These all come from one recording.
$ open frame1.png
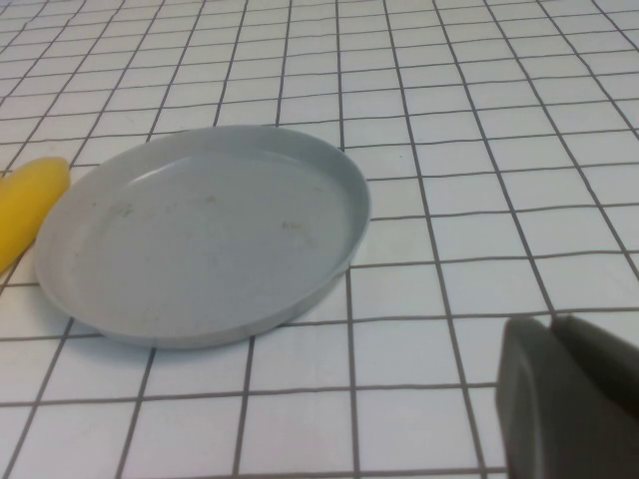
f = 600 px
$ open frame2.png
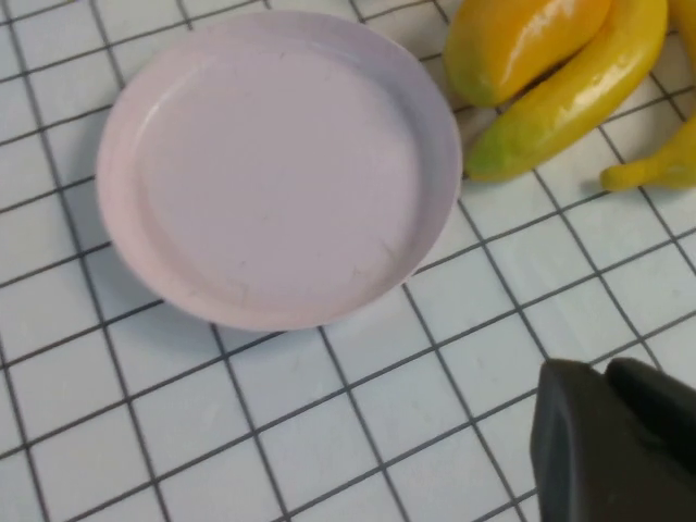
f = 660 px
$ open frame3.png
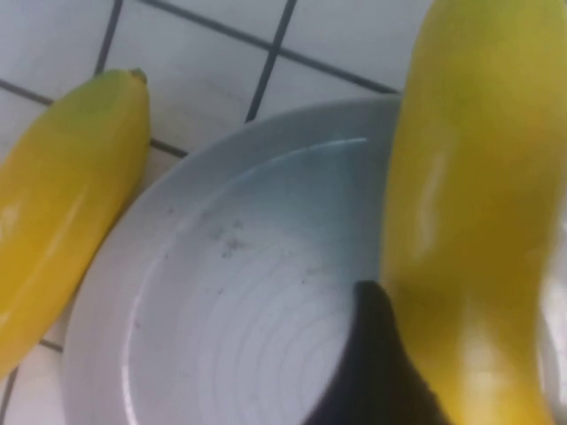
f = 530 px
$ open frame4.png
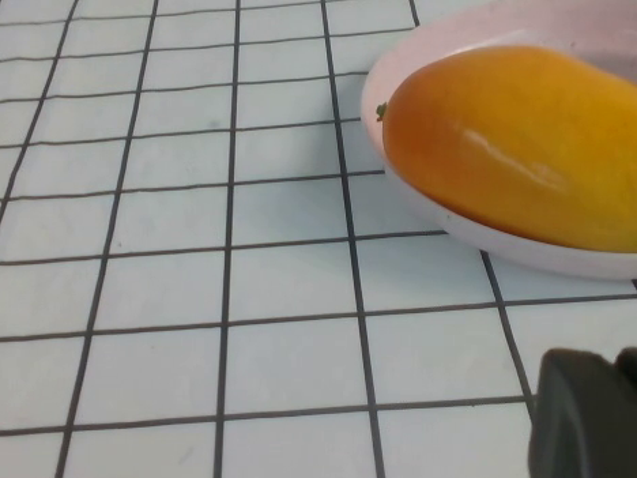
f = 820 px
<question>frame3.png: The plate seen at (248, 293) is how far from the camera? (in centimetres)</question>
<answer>16.3 centimeters</answer>
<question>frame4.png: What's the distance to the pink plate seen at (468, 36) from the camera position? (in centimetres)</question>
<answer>38.1 centimeters</answer>
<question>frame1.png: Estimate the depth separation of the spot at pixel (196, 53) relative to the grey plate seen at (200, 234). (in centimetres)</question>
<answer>19.5 centimeters</answer>
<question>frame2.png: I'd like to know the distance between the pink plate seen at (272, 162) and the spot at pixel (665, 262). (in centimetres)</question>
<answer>20.9 centimeters</answer>
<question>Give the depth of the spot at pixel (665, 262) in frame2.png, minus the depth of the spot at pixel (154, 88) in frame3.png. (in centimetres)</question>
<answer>18.5 centimeters</answer>
